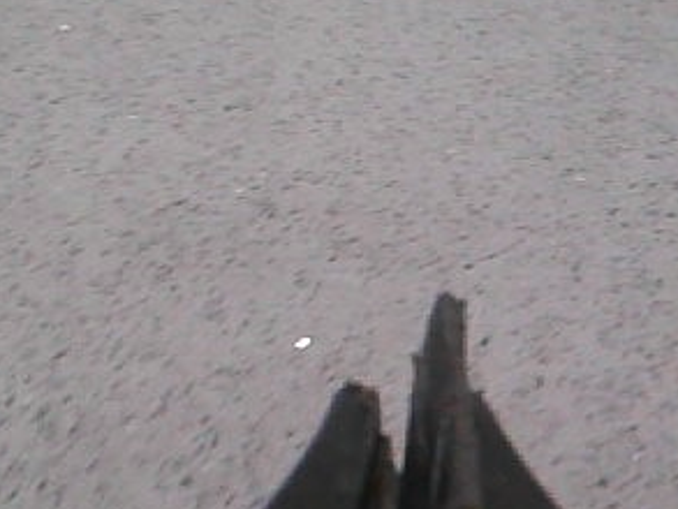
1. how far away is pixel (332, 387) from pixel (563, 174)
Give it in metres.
I'd say 0.126 metres.
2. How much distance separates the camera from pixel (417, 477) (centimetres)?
Its depth is about 11.5 centimetres.
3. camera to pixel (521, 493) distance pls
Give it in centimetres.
About 9.6 centimetres from the camera.
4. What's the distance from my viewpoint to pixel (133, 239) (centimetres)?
Pixel (133, 239) sits about 34.3 centimetres away.
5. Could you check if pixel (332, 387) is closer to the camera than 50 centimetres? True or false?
True.
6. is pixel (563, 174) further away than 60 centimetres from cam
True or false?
False.
